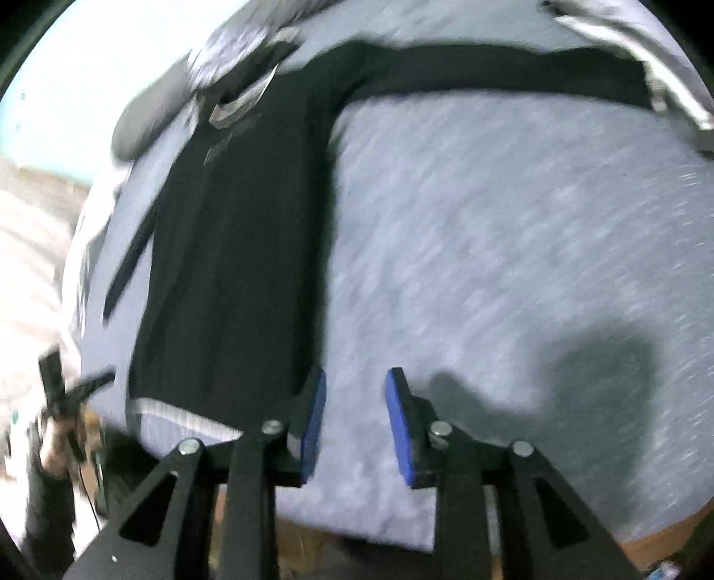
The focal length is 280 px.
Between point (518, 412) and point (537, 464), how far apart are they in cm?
7.3

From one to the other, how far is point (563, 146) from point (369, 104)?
21.6 cm

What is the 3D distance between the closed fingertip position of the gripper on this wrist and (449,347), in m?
0.058

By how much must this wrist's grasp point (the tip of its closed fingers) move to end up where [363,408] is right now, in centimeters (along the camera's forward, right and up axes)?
(3.7, 0.4, -2.9)

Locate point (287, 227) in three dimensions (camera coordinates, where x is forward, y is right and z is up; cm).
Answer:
(24.8, -6.5, 7.5)

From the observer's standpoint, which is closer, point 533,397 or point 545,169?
point 533,397

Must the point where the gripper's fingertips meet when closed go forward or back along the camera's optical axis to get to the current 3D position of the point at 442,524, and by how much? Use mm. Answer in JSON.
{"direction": "back", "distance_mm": 86}

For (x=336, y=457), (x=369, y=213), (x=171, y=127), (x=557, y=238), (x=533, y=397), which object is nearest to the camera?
(x=533, y=397)

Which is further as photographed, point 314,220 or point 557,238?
point 314,220

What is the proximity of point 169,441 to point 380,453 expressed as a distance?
1.062ft

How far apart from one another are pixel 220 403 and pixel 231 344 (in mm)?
62

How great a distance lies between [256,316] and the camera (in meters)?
0.238

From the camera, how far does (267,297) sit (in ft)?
0.778

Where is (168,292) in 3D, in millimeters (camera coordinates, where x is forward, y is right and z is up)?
(349, -286, 20)

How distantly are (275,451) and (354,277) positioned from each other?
14.7cm

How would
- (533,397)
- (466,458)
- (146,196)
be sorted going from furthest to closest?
(146,196) > (533,397) > (466,458)

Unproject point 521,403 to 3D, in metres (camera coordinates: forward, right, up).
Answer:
(0.120, 0.088, -0.052)

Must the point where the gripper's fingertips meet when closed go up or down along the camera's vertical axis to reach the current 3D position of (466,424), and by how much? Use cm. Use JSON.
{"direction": "down", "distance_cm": 2.8}

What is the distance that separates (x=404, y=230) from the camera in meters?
0.192

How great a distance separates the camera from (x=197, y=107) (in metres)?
0.478

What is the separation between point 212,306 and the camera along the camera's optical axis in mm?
276

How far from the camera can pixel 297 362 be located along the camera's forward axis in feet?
0.671

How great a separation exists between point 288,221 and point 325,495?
0.780 feet

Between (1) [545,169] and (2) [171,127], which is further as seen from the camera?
(2) [171,127]

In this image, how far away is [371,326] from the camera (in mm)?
181

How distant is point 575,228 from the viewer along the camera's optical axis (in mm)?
132

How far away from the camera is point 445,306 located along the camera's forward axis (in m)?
0.159
